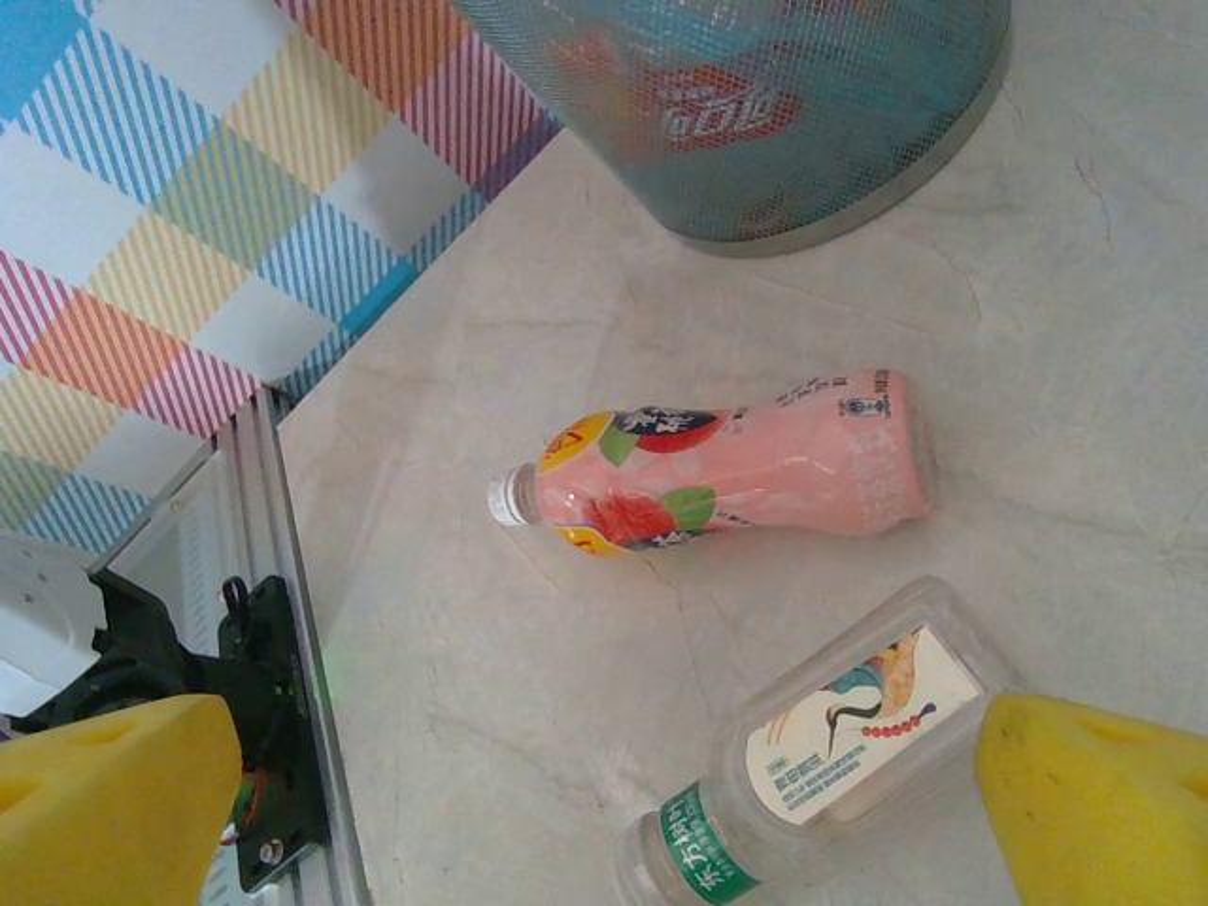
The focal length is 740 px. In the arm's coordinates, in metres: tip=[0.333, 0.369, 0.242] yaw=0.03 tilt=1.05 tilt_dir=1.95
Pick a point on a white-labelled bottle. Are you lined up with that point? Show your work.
White-labelled bottle: at (861, 735)
Going straight down, the gripper lands at: (904, 801)
Offset right in the image ≈ -0.008 m
Offset up in the image ≈ 0.019 m
Image right, in the arm's axes = (cos(yaw), sin(yaw)) = (cos(0.03), sin(0.03)) = (1.000, 0.030)
Image up, in the arm's axes = (-sin(yaw), cos(yaw)) = (-0.030, 1.000)
Move = offset right × image right + offset up × image up = -0.008 × (1.000, 0.030) + 0.019 × (-0.030, 1.000) = (-0.009, 0.019) m
Target = tip + move = (0.333, 0.369) + (-0.009, 0.019) = (0.324, 0.388) m
Distance to move = √((-0.009)² + 0.019²) = 0.021 m
Lined up (within 0.02 m)? 0.021 ≥ 0.02, so no
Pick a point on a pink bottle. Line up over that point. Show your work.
Pink bottle: at (833, 457)
Going straight down, the gripper lands at: (904, 801)
Offset right in the image ≈ -0.003 m
Offset up in the image ≈ 0.116 m
Image right, in the arm's axes = (cos(yaw), sin(yaw)) = (cos(0.03), sin(0.03)) = (1.000, 0.030)
Image up, in the arm's axes = (-sin(yaw), cos(yaw)) = (-0.030, 1.000)
Move = offset right × image right + offset up × image up = -0.003 × (1.000, 0.030) + 0.116 × (-0.030, 1.000) = (-0.006, 0.116) m
Target = tip + move = (0.333, 0.369) + (-0.006, 0.116) = (0.327, 0.485) m
Distance to move = √((-0.006)² + 0.116²) = 0.116 m
Already lined up (within 0.02 m)? 0.116 ≥ 0.02, so no
